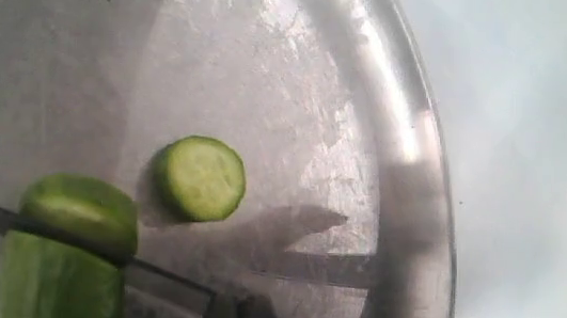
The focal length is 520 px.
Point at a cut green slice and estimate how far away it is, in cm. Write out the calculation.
Position in the image: (200, 172)
Opposite edges: (157, 178), (245, 178)
Span in the image = 245 - 157 = 88 px
Actual span ~ 2.1 cm
Depth = focal length * actual span / span in the image = 520 * 2.1 / 88 = 12.4 cm
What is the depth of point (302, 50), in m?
0.154
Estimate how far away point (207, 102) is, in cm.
13.3
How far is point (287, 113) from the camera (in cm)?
14.8
